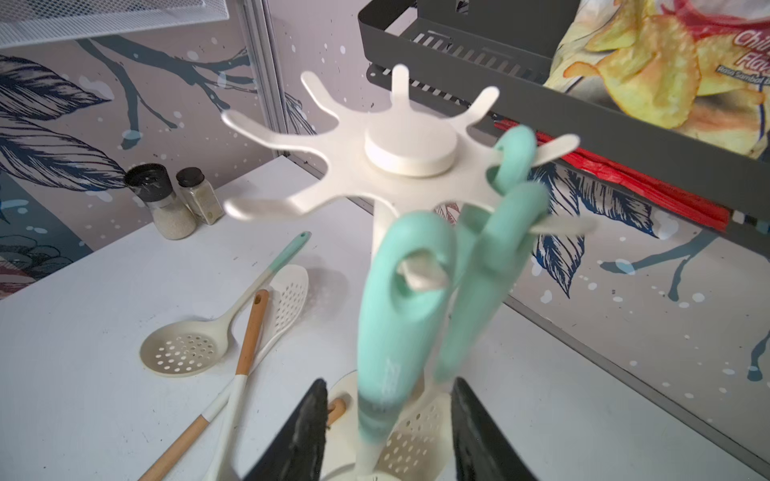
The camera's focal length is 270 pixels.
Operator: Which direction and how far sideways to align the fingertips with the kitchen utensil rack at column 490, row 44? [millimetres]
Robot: 118 millimetres right
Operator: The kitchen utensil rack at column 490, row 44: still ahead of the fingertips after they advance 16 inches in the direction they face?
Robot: no
